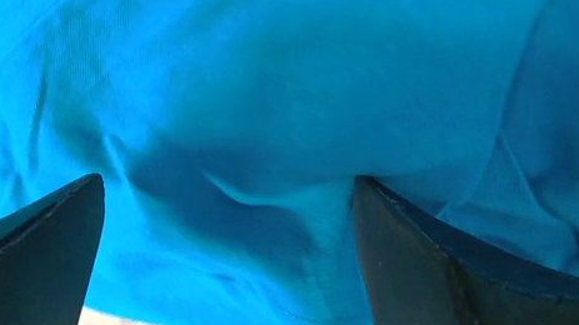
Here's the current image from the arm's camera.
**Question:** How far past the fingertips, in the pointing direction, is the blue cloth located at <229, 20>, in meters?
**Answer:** 0.027

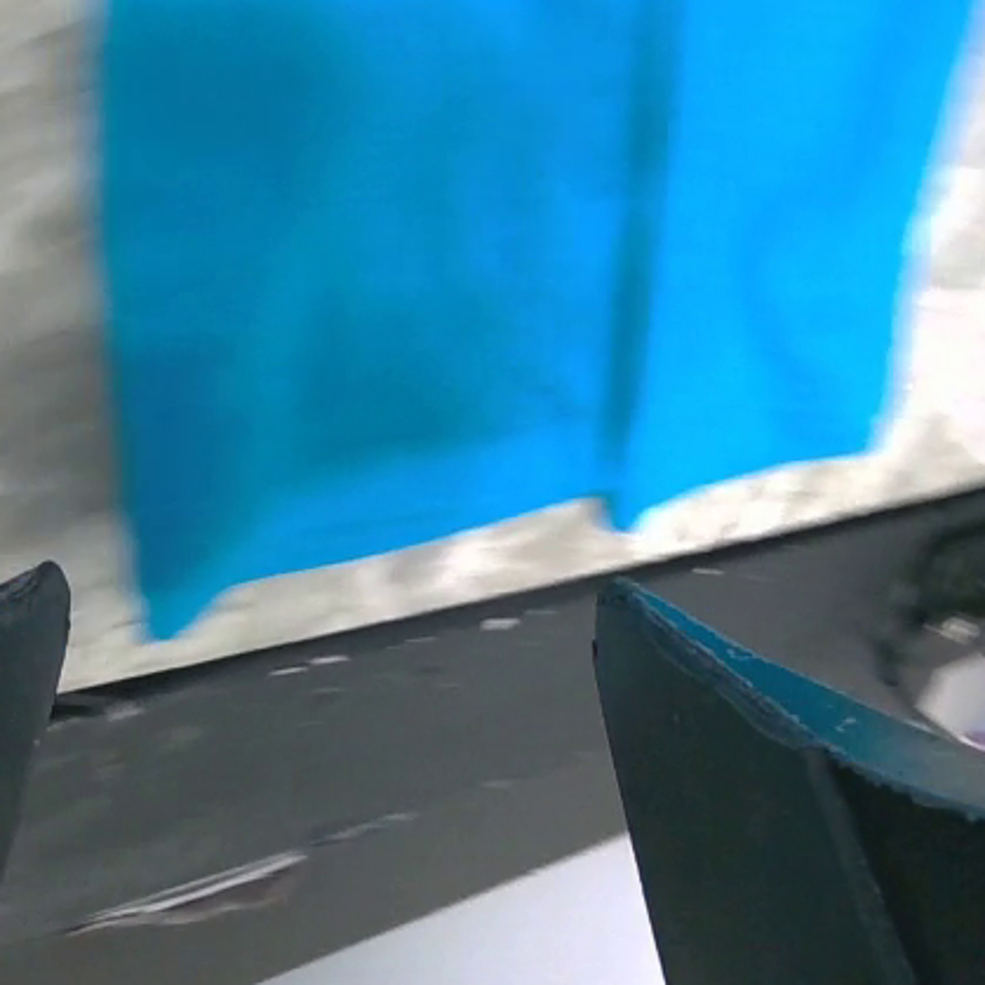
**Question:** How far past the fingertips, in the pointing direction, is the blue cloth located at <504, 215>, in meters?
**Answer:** 0.087

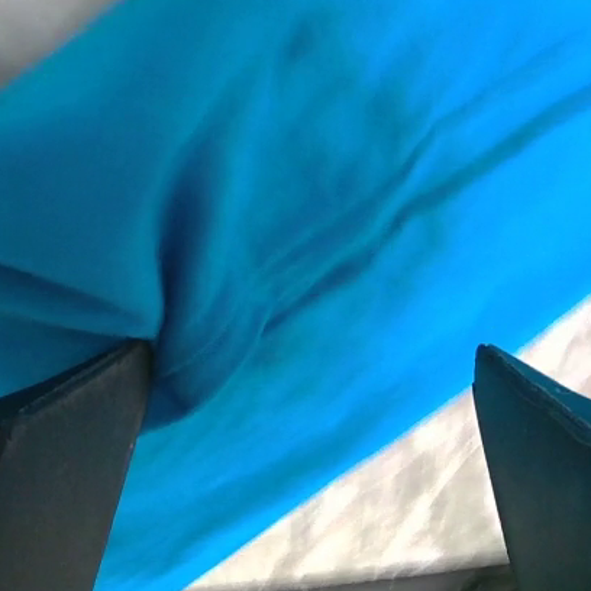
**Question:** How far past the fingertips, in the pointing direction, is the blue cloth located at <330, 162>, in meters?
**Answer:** 0.037

